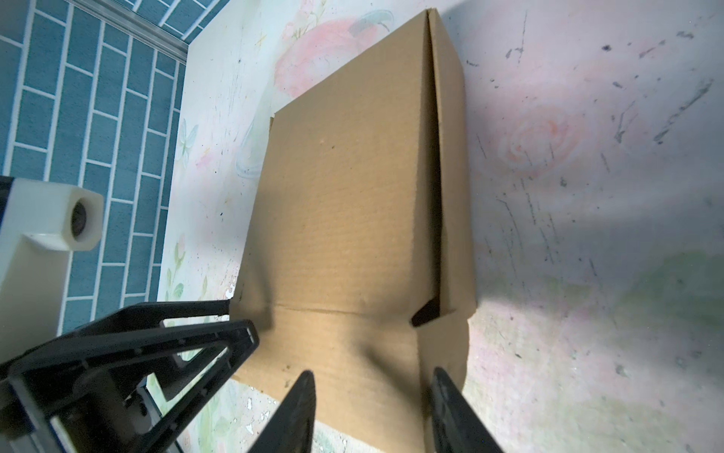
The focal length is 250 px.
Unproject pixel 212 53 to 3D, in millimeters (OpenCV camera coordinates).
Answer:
(-295, -326, 481)

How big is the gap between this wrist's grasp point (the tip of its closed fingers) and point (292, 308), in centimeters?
5.7

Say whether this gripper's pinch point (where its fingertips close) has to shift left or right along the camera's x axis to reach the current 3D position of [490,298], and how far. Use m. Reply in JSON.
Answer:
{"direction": "right", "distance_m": 0.075}

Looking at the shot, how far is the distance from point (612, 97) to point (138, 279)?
0.796m

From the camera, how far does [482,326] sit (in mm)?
156

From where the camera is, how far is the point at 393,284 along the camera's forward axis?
10.0cm

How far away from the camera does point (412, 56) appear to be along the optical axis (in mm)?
130

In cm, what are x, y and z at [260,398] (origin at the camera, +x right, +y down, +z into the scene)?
(-12.2, 17.0, 28.7)

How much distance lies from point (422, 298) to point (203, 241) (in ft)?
1.455

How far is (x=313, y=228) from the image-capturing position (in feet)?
0.464

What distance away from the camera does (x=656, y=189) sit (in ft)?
0.384

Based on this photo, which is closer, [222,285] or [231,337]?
[231,337]

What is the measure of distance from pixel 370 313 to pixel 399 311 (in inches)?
0.53

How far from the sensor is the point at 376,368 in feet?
0.320

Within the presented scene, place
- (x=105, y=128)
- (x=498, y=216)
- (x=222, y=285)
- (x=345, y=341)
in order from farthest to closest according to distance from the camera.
1. (x=105, y=128)
2. (x=222, y=285)
3. (x=498, y=216)
4. (x=345, y=341)

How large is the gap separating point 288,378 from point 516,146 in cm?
17.6

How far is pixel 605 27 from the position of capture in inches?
5.25

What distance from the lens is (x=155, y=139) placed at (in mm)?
583

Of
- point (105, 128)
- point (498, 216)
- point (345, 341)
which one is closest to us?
point (345, 341)

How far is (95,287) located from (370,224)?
0.698 metres

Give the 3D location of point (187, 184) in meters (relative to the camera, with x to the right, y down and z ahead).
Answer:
(-0.358, -0.097, 0.502)

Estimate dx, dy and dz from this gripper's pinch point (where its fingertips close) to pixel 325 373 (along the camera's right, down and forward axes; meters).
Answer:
(-0.018, 0.005, 0.017)

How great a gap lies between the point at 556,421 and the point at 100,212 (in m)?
0.278

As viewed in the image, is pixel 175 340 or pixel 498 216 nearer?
pixel 175 340

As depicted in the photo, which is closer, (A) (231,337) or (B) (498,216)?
(A) (231,337)

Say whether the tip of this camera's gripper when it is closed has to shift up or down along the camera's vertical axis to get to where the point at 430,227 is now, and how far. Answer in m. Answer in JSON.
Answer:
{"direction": "up", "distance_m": 0.055}

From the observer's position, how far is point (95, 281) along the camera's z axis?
519mm
